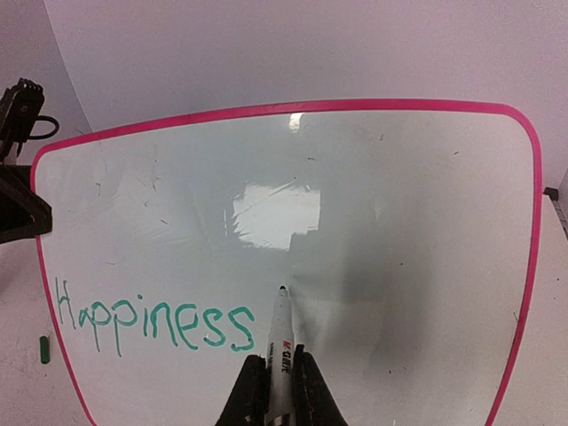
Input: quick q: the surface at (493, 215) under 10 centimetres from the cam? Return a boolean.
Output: false
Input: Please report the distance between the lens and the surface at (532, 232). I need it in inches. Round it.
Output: 5
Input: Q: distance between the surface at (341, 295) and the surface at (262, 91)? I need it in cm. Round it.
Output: 45
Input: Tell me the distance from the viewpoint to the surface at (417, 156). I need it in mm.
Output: 142
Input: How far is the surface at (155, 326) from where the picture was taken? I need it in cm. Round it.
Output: 18
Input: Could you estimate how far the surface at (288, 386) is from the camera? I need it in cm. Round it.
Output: 7
